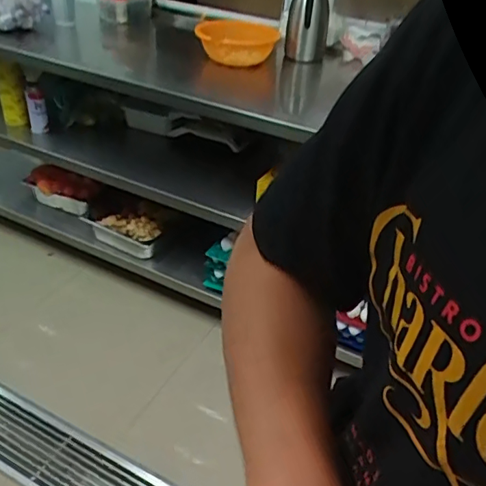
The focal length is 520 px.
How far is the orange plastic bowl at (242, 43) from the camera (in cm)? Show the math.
Edges: (194, 27), (279, 40)
Actual size ≈ 26.3 cm
Apparent size = √((279 - 194)² + (40 - 27)²) = 86 px
Depth = focal length × actual size / apparent size = 520 × 26.3 / 86 = 159.0 cm
